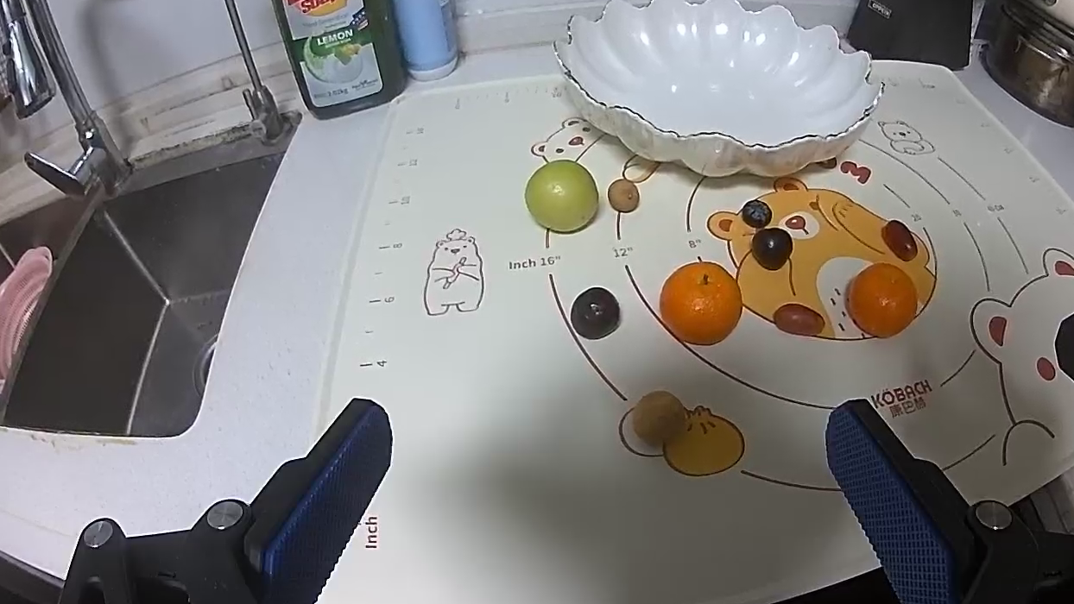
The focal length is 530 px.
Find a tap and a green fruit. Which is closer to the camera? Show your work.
Tap: at (267, 123), depth ≈ 47.2 cm
Green fruit: at (564, 198), depth ≈ 34.1 cm
Comparison: 34.1 < 47.2
Answer: green fruit
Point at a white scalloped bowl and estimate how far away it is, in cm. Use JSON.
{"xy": [717, 88], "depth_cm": 50.1}
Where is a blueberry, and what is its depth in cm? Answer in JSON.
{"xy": [755, 213], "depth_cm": 36.5}
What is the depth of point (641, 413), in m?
0.26
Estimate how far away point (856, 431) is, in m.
0.09
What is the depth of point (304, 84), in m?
0.45
